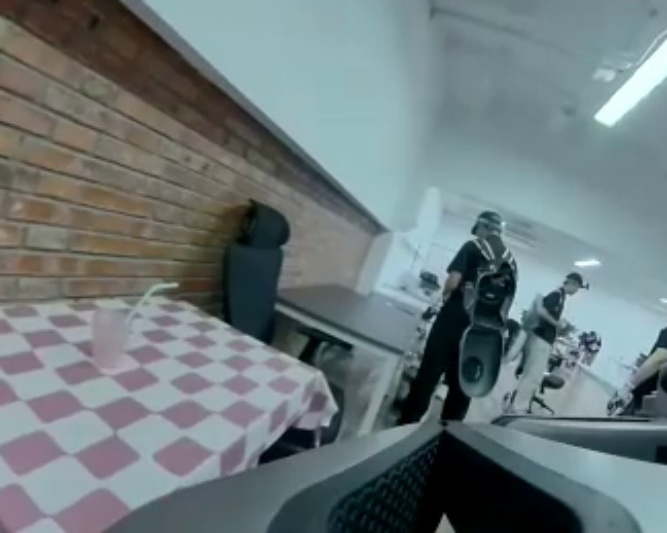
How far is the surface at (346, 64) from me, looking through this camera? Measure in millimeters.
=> Its depth is about 1259 millimeters.
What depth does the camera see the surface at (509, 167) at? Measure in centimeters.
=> Maybe 295.1 centimeters.
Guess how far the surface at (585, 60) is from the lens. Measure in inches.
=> Approximately 52.4 inches.
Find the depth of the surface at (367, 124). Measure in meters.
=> 1.726 meters, roughly.
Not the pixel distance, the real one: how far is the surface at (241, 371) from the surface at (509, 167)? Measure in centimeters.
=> I get 332.4 centimeters.
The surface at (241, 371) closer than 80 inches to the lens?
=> yep
